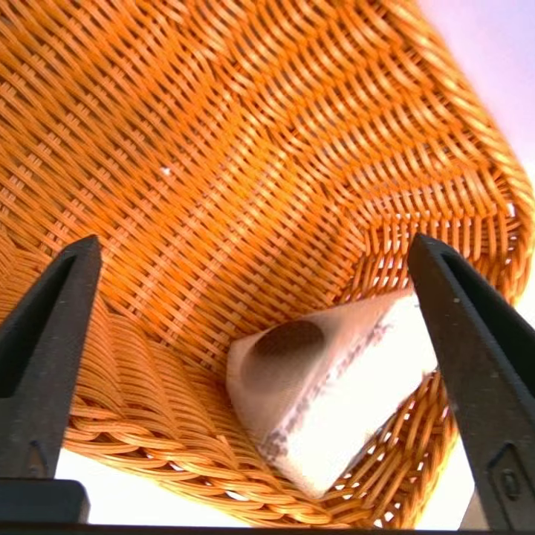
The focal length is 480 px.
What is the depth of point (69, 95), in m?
0.20
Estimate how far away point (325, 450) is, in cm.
18.1
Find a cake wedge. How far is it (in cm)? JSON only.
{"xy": [327, 386], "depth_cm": 18.0}
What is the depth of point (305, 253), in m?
0.26
